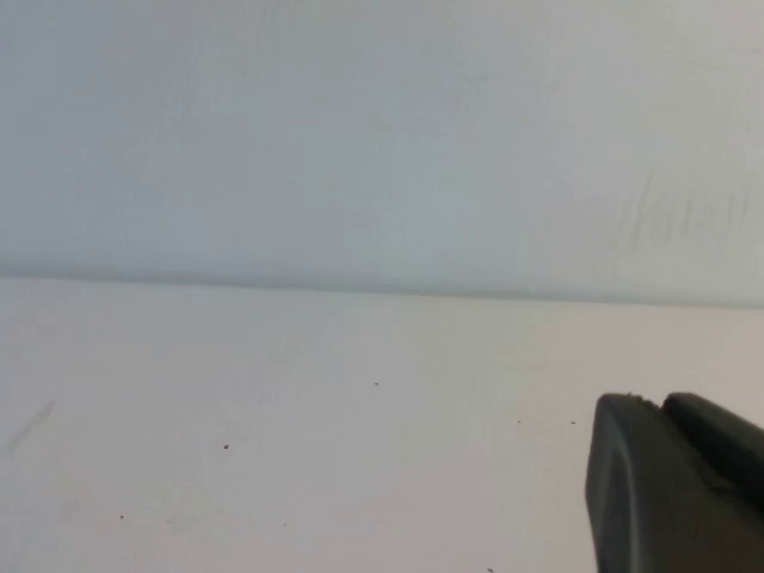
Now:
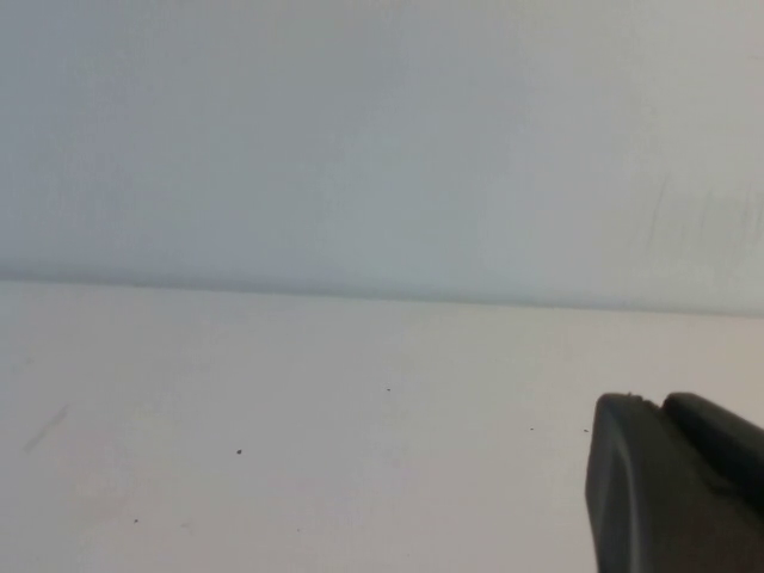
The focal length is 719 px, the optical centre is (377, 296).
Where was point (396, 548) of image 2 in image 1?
[384, 542]
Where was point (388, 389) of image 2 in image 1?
[376, 383]
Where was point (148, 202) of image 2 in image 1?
[133, 197]
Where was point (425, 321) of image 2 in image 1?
[413, 315]
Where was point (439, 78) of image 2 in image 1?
[426, 71]
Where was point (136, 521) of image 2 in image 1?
[122, 517]
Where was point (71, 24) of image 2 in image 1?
[53, 17]
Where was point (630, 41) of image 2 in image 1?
[616, 34]
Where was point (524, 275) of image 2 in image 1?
[511, 268]
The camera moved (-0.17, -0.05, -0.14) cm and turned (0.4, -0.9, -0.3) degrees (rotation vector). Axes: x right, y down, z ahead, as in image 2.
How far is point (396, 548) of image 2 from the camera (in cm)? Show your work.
Match in image 1: (384, 542)
Lens distortion: small
Without the rotation = (384, 542) rotated by (-0.4, 0.9, 0.3) degrees = (394, 548)
Shift in x = 394 - 396 = -2 px, too small to triangulate
Estimated depth: about 42.3 cm
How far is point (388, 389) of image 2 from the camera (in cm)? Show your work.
Match in image 1: (376, 383)
Lens distortion: small
Without the rotation = (376, 383) rotated by (-0.4, 0.9, 0.3) degrees = (387, 388)
Shift in x = 387 - 388 = -1 px, too small to triangulate
Estimated depth: about 61.1 cm
